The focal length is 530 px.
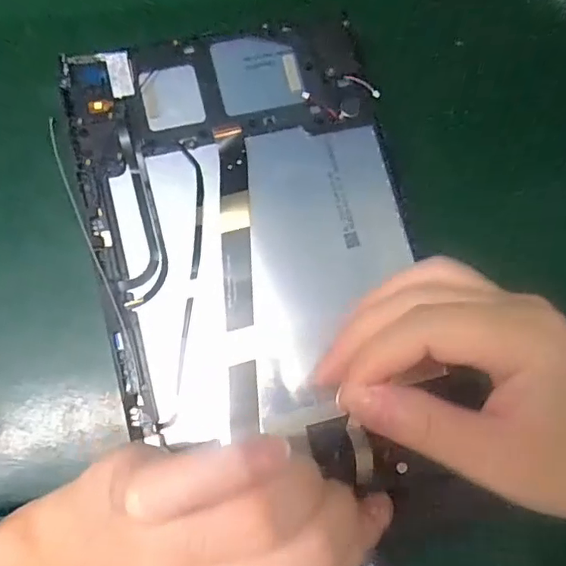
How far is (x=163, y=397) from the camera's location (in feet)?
0.778

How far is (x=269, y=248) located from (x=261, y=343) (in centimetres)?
4.7

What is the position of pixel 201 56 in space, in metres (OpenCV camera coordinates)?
(-0.041, -0.115, 0.277)

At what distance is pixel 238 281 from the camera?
251 mm

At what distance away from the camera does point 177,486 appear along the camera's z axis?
0.134m

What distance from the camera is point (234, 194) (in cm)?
25.9

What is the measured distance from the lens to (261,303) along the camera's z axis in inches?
9.88

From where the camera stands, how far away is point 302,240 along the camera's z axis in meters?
0.260

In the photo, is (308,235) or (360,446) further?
(308,235)

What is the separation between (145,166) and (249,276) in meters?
0.074

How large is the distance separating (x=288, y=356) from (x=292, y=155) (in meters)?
0.100

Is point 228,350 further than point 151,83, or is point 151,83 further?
point 151,83

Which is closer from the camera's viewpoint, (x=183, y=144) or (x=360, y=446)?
(x=360, y=446)

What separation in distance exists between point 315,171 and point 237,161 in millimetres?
39

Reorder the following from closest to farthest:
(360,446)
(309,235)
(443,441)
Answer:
(443,441), (360,446), (309,235)

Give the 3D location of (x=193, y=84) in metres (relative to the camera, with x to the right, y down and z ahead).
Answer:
(-0.045, -0.100, 0.274)

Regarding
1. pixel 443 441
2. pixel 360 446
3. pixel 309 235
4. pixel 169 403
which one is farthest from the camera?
pixel 309 235

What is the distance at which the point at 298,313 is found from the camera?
251 millimetres

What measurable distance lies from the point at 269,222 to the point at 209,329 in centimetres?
6.0

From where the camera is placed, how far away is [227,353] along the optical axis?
0.243m

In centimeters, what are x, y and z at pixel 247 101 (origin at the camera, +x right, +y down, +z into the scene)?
(-1.8, -9.2, 27.3)

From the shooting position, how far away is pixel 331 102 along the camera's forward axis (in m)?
0.272

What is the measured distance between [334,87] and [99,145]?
120 mm
